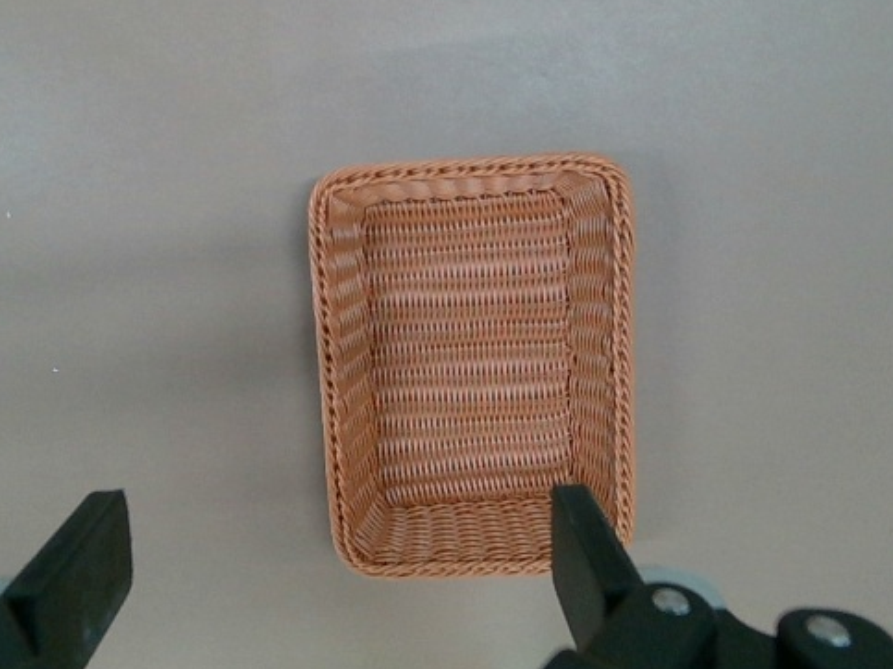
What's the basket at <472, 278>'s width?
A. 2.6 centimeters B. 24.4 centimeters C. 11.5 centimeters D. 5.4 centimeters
B
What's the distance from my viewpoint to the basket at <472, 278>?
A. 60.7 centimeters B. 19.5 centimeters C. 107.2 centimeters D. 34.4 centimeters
A
